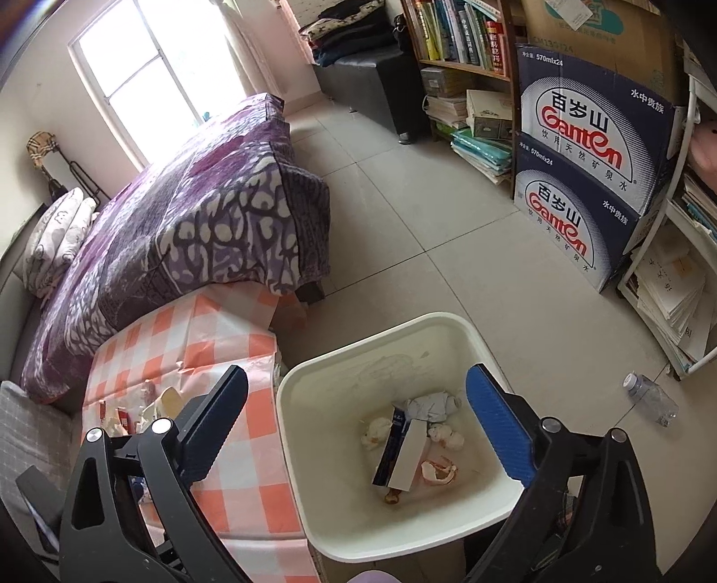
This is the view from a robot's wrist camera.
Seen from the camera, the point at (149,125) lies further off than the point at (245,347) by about 122.7 centimeters.
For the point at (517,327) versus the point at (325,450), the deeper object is the point at (517,327).
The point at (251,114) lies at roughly 80.8 centimeters from the camera.
